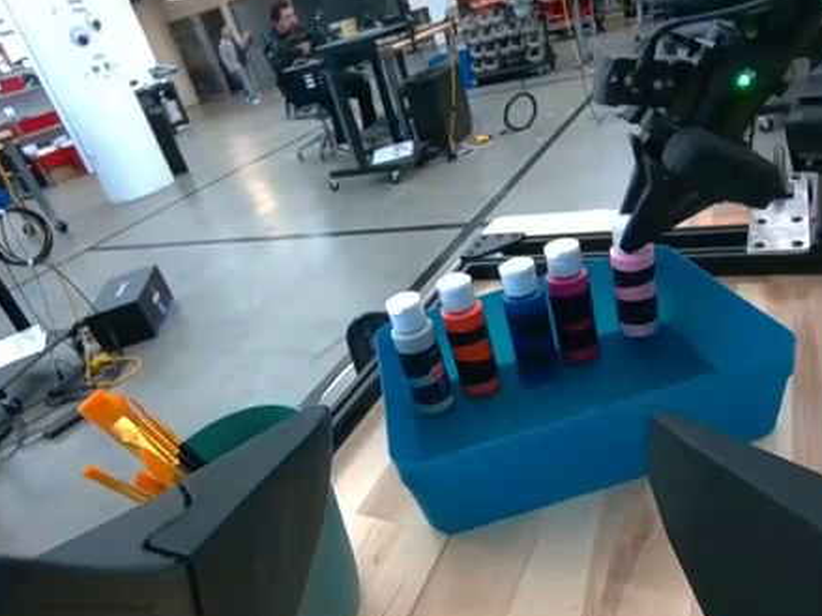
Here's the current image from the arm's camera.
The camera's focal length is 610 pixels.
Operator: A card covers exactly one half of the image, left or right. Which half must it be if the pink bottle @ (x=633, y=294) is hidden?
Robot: Right.
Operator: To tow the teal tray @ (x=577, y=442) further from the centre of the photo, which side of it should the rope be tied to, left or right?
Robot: Right.
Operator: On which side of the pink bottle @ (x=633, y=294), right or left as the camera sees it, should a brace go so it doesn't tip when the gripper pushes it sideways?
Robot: Right.
